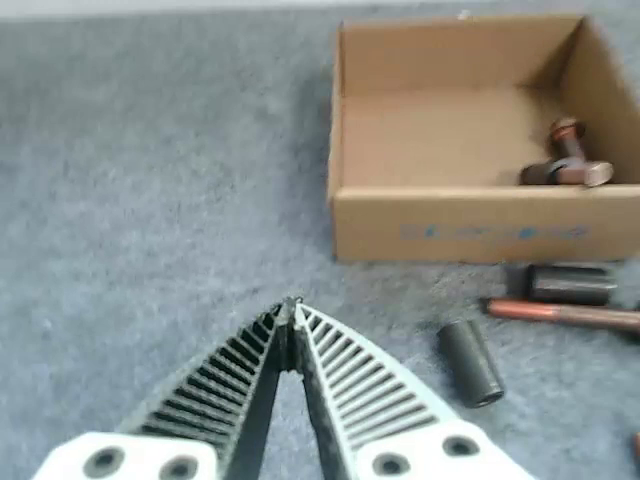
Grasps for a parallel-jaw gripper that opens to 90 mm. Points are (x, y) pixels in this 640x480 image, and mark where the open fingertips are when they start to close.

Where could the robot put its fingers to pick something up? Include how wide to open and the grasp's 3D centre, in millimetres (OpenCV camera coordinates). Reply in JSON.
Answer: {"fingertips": [[424, 376], [512, 357]], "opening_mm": 40, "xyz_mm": [65, 55, 199]}

